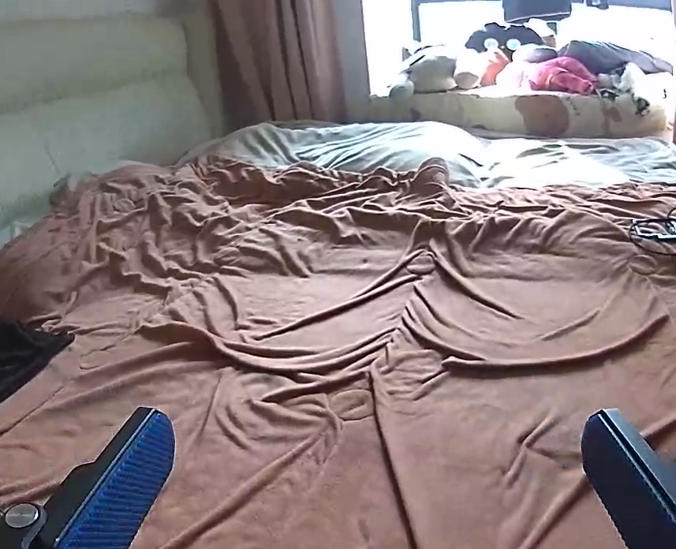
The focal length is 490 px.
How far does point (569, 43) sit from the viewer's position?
1.59 meters

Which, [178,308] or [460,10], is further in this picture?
[460,10]

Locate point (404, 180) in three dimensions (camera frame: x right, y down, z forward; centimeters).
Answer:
(14.9, -21.5, 110.1)

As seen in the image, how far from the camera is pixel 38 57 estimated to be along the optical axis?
1.12 meters

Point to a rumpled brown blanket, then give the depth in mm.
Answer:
(384, 371), 526 mm

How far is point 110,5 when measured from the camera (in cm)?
146.5

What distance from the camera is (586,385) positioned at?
45.2 centimetres

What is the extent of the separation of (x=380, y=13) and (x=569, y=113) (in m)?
0.88

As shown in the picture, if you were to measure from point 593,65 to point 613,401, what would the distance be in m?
1.62

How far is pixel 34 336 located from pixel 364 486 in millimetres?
594

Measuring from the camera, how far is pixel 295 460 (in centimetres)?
42.1

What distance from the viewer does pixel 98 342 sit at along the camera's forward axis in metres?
0.66

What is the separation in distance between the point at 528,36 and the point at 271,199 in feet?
5.05

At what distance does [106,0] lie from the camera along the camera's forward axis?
1.44m

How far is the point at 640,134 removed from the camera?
4.750ft

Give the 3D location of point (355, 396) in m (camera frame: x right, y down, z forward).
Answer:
(0.017, 0.124, 0.490)

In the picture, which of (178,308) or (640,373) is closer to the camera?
(640,373)

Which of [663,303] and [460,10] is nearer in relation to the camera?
[663,303]
